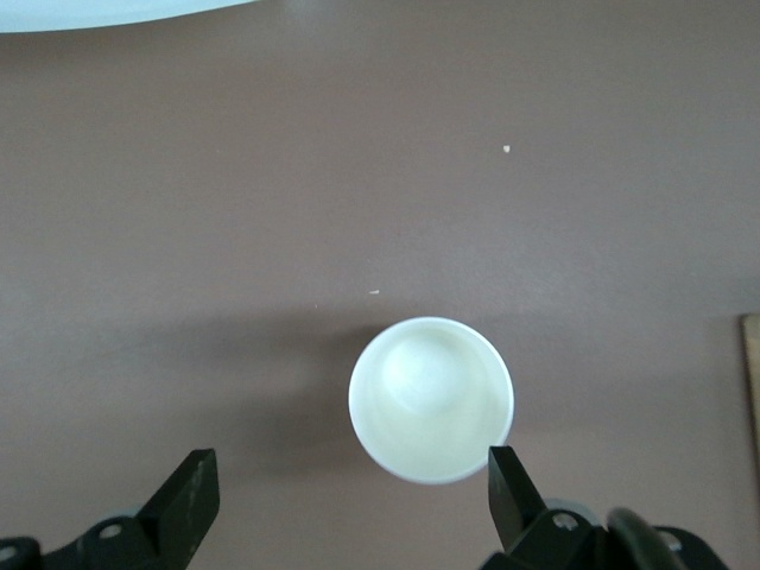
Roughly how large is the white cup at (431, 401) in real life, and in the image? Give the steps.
Physical size ~ 7.5 cm
Opposite edges: (431, 317), (431, 483)
Apparent size = 483 - 317 = 166 px
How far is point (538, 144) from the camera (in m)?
0.296
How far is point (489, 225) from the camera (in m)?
0.295
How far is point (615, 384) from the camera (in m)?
0.284
